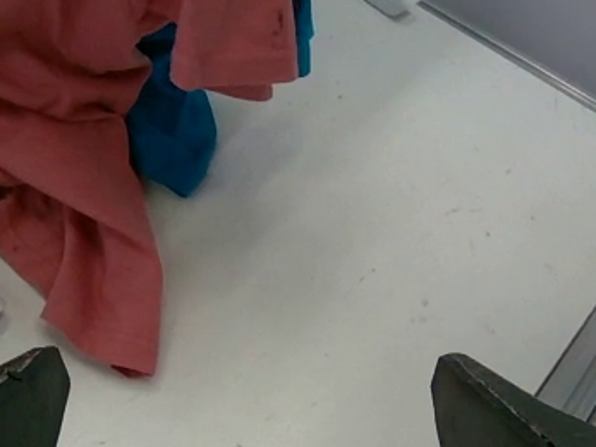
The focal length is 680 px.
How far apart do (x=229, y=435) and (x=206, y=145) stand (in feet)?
0.842

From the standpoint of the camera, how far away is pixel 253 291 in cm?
51.7

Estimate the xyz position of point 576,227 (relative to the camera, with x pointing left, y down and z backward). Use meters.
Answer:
(-0.249, 0.005, -0.615)

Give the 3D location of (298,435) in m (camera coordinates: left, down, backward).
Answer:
(0.000, 0.145, -0.451)

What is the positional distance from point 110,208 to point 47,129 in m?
0.083

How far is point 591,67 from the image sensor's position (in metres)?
0.776

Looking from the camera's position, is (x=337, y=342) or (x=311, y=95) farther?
(x=311, y=95)

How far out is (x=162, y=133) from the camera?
0.570 m

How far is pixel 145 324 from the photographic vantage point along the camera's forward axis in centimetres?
46.6

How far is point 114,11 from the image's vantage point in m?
0.457

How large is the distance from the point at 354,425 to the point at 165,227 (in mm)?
214

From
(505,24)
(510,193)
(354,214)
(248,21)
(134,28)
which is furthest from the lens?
(505,24)

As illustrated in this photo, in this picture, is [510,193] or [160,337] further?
[510,193]

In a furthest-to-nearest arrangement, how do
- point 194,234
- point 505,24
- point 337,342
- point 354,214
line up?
point 505,24 → point 354,214 → point 194,234 → point 337,342

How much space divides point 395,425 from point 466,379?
14.33 inches

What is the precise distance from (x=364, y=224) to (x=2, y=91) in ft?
0.983

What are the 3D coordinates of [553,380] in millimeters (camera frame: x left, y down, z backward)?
(-196, 121, -514)

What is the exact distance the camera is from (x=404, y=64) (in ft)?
2.354

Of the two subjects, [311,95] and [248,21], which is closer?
[248,21]

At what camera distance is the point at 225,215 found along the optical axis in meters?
0.557

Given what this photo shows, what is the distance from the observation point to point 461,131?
2.195ft

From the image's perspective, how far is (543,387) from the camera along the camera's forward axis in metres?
0.508

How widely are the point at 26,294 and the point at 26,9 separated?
0.197 m
